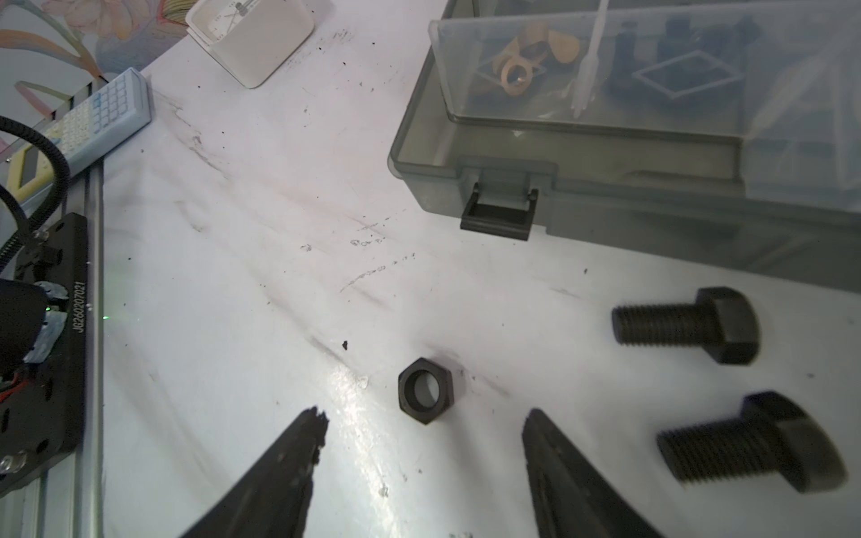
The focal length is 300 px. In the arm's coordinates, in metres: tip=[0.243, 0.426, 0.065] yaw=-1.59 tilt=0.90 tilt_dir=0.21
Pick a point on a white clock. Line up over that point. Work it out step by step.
White clock: pixel (251, 37)
Going straight down, the gripper lands at: (440, 416)
Offset right in the image ≈ -0.144 m
Offset up in the image ≈ 0.260 m
Image right, in the arm's axes = (cos(yaw), sin(yaw)) = (cos(-1.59), sin(-1.59)) = (-0.019, -1.000)
Image up, in the arm's axes = (-sin(yaw), cos(yaw)) = (1.000, -0.019)
Move = offset right × image right + offset up × image up = -0.144 × (-0.019, -1.000) + 0.260 × (1.000, -0.019) = (0.263, 0.139) m
Target = tip + move = (0.243, 0.426) + (0.263, 0.139) = (0.506, 0.565) m
Distance to move = √(0.263² + 0.139²) = 0.297 m
Lined up to begin with (within 0.02 m)? 0.297 ≥ 0.02, so no
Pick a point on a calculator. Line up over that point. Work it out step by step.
Calculator: pixel (102, 117)
Going straight down, the gripper lands at: (440, 416)
Offset right in the image ≈ -0.338 m
Offset up in the image ≈ 0.248 m
Image right, in the arm's axes = (cos(yaw), sin(yaw)) = (cos(-1.59), sin(-1.59)) = (-0.019, -1.000)
Image up, in the arm's axes = (-sin(yaw), cos(yaw)) = (1.000, -0.019)
Move = offset right × image right + offset up × image up = -0.338 × (-0.019, -1.000) + 0.248 × (1.000, -0.019) = (0.254, 0.333) m
Target = tip + move = (0.243, 0.426) + (0.254, 0.333) = (0.497, 0.759) m
Distance to move = √(0.254² + 0.333²) = 0.419 m
Lined up to begin with (within 0.02 m)? 0.419 ≥ 0.02, so no
